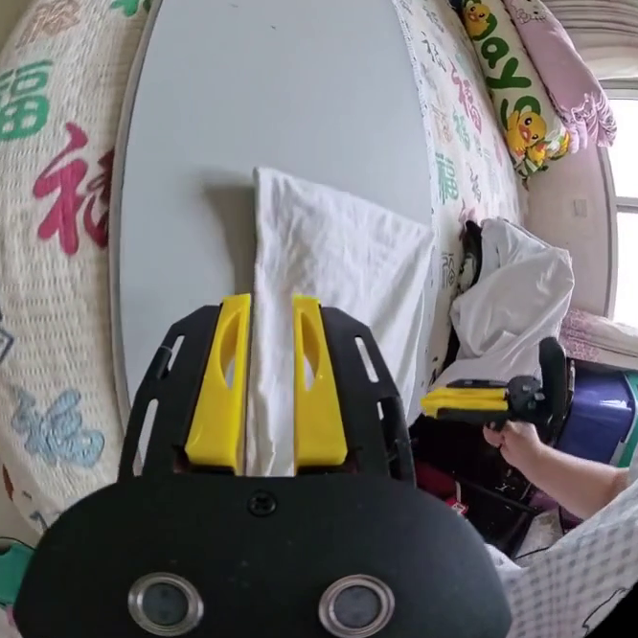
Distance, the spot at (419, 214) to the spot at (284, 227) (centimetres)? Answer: 26.2 cm
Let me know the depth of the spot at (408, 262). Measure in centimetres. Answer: 34.3 cm
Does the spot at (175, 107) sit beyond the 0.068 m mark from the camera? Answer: Yes
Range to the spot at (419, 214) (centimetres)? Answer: 37.9 cm
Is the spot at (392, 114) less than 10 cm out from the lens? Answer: No
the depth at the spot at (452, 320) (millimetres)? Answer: 526 mm
